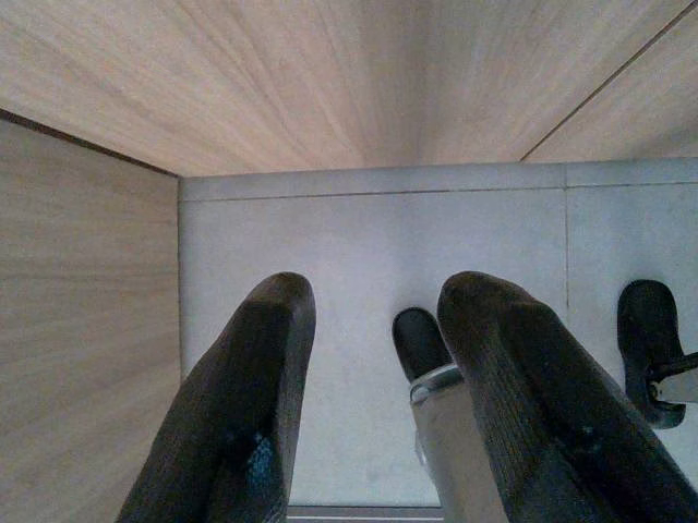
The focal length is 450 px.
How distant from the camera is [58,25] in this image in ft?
0.793

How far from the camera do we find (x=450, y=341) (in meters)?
0.101

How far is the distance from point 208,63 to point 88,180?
281mm

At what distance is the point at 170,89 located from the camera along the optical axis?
0.329 meters

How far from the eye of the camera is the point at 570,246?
2.068 feet

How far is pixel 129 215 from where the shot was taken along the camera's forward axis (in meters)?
0.557

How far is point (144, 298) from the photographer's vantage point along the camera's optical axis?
0.594 meters

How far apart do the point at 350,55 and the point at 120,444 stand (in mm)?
516

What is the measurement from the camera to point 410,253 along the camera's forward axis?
0.657 m

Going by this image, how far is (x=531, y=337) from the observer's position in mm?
68

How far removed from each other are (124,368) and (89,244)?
16.3cm

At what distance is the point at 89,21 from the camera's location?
0.237 metres

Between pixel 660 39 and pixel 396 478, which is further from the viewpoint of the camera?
pixel 396 478

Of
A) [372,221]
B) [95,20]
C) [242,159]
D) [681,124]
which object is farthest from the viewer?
[372,221]

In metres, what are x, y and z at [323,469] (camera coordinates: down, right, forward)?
(0.320, -0.045, 0.683)

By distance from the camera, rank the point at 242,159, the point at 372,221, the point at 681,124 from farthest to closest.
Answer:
the point at 372,221
the point at 242,159
the point at 681,124

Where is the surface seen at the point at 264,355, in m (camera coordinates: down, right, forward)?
(0.014, -0.013, 0.066)

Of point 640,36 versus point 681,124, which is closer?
point 640,36

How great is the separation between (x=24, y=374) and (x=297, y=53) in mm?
375

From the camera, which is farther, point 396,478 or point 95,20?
point 396,478

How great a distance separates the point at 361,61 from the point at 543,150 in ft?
1.100

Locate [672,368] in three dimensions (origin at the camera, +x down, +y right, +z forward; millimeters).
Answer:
(137, 411, 567)

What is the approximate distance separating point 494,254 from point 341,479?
1.355 feet
